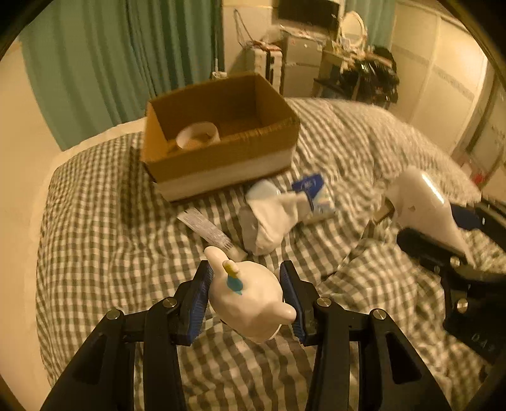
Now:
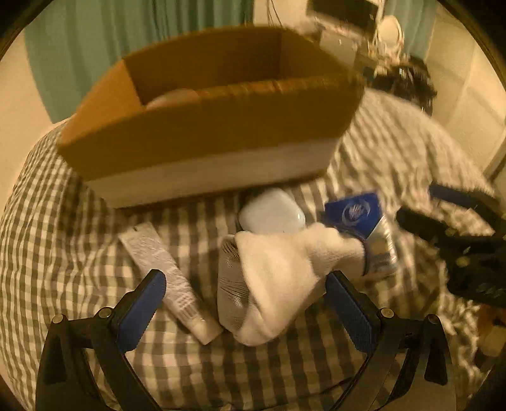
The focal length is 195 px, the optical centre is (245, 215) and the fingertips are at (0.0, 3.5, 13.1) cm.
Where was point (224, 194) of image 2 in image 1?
[233, 186]
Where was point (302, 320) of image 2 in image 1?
[286, 234]
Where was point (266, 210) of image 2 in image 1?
[259, 192]
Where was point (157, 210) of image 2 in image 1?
[195, 201]
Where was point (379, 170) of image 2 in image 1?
[325, 161]
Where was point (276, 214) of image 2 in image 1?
[265, 193]
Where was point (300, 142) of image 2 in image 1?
[273, 153]
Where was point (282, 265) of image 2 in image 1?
[271, 211]
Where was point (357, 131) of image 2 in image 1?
[312, 138]
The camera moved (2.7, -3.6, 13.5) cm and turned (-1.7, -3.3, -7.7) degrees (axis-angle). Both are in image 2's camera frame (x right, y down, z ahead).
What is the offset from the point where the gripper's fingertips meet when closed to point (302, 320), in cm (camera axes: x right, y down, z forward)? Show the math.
In image 1: (286, 234)
Lens distortion: too large to triangulate
Depth by eye ≈ 13.1 cm
Right of the camera ≈ 4.4 cm
Down from the camera ≈ 8.2 cm
From the fingertips = (right, down, depth) − fingertips = (4.4, 8.2, 13.1) − (0.0, 3.5, 13.1) = (4.4, 4.7, 0.0) cm
Between the fingers? no
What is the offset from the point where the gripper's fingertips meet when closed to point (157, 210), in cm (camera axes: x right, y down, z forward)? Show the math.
In image 1: (195, 201)
Lens distortion: too large to triangulate
Depth by eye ≈ 16.9 cm
Right of the camera ≈ -8.2 cm
Down from the camera ≈ -0.4 cm
From the fingertips = (right, down, depth) − fingertips = (-8.2, -0.4, 16.9) − (0.0, 3.5, 13.1) = (-8.2, -3.9, 3.8) cm
Between the fingers? no
